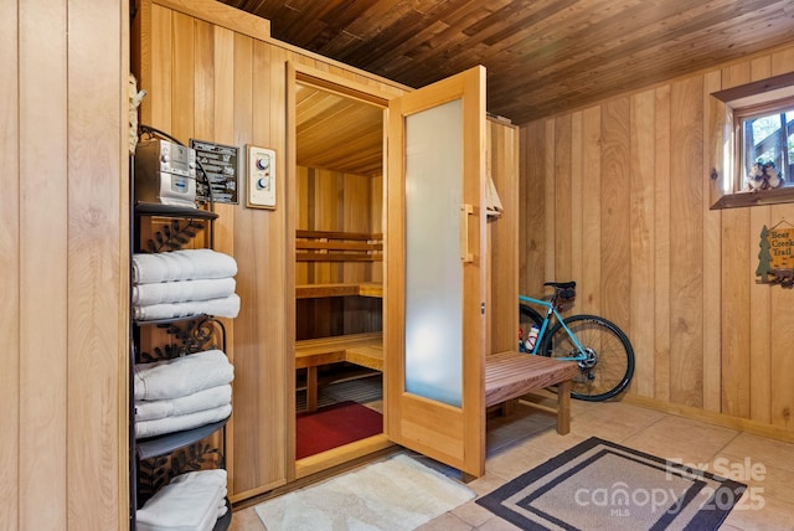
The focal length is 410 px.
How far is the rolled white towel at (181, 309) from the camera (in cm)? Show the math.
Edge pixels: (135, 319), (240, 305)
Actual size ≈ 38.6 cm
Size in the image = √((240 − 135)² + (319 − 305)²) = 106 px
Distance from the camera = focal length × actual size ÷ size in the image = 410 × 38.6 ÷ 106 = 149.3 cm
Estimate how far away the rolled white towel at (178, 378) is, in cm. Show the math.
Edge pixels: (134, 385), (233, 366)
Actual size ≈ 36.2 cm
Size in the image = √((233 − 134)² + (385 − 366)²) = 101 px
Distance from the camera = focal length × actual size ÷ size in the image = 410 × 36.2 ÷ 101 = 147.0 cm
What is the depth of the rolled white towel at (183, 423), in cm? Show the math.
Edge pixels: (135, 431), (231, 412)
Actual size ≈ 34.4 cm
Size in the image = √((231 − 135)² + (431 − 412)²) = 98 px
Distance from the camera = focal length × actual size ÷ size in the image = 410 × 34.4 ÷ 98 = 143.9 cm
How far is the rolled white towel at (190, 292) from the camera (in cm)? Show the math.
Edge pixels: (132, 296), (235, 287)
Actual size ≈ 36.7 cm
Size in the image = √((235 − 132)² + (296 − 287)²) = 103 px
Distance from the camera = focal length × actual size ÷ size in the image = 410 × 36.7 ÷ 103 = 146.1 cm
